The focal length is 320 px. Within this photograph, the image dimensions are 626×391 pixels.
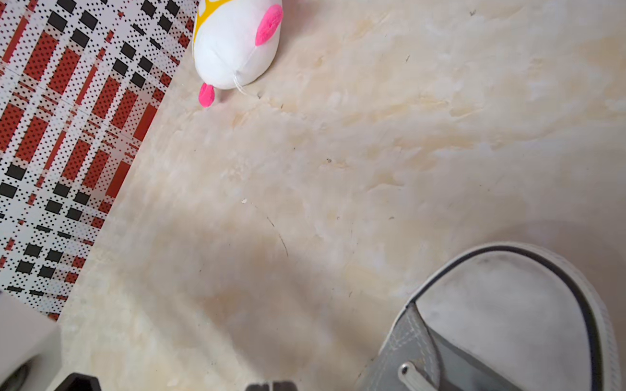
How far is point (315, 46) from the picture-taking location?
1.162 feet

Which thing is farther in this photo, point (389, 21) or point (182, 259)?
point (182, 259)

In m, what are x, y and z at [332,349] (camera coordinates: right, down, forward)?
(0.013, 0.099, 0.217)

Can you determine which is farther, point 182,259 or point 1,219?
point 1,219

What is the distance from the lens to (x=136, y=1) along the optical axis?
1.794 feet

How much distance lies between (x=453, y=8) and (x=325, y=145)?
0.133m

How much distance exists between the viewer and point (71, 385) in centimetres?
13.3

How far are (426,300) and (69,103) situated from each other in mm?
599

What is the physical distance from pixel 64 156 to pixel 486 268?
61.8 centimetres

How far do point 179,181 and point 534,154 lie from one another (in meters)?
0.366

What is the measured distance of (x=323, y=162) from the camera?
286 mm

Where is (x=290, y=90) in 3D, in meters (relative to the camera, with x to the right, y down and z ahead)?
(-0.026, -0.102, 0.349)

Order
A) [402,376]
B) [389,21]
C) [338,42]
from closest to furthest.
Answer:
[402,376] < [389,21] < [338,42]

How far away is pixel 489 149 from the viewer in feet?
0.717

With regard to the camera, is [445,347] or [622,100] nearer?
[445,347]

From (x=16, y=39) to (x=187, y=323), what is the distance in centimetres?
47.6

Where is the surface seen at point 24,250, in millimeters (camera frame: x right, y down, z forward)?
(-495, 87, 480)

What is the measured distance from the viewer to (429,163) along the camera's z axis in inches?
9.26

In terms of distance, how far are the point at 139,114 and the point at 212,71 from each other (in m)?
0.314

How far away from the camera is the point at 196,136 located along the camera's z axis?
42.7 centimetres

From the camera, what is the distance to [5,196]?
45.0 centimetres

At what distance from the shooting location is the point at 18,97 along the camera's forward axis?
1.463 ft

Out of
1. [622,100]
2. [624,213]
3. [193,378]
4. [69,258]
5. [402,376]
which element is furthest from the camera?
[69,258]
